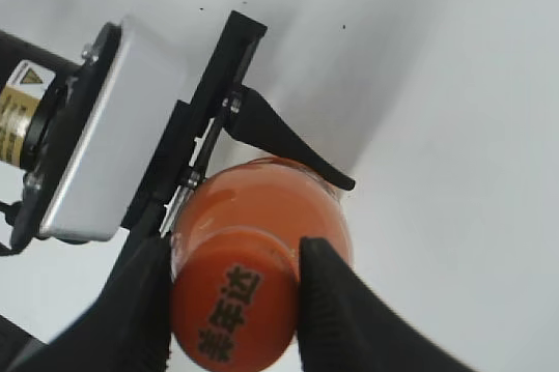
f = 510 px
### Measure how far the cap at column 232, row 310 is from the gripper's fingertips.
12 millimeters in a straight line.

